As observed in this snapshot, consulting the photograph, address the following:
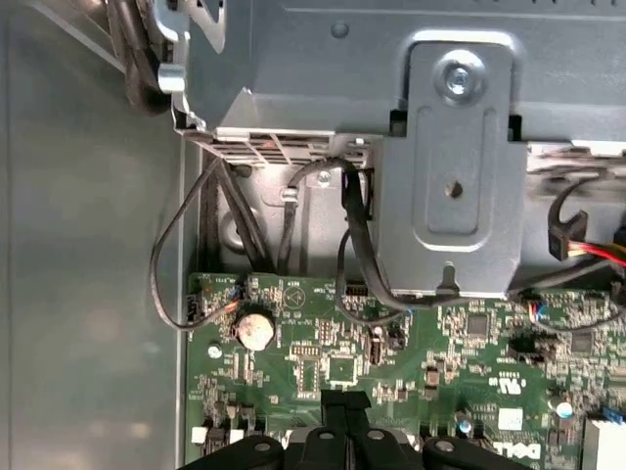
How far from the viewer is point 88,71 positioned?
0.413 ft

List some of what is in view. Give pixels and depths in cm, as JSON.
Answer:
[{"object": "green board", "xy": [323, 363], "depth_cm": 21.8}]

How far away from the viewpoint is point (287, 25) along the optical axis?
0.128m

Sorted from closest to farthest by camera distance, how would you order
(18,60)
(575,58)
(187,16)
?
(187,16)
(18,60)
(575,58)

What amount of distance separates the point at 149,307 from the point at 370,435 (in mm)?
119

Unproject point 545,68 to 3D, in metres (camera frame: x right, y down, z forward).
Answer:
(0.077, -0.057, 0.127)

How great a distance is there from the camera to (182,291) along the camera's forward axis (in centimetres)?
21.3

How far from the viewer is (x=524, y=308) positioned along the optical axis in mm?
212

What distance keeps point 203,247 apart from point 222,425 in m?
0.103

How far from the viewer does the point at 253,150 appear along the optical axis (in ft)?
0.576

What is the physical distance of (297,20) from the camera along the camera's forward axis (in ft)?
0.419

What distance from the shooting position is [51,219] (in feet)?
0.366

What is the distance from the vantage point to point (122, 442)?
15.7cm

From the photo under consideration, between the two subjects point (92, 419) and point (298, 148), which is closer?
point (92, 419)

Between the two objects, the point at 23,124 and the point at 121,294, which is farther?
the point at 121,294

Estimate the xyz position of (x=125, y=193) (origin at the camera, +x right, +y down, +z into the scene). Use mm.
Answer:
(-74, -19, 153)

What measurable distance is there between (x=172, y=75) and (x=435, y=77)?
8.8 cm

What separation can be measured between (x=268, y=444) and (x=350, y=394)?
0.045 metres
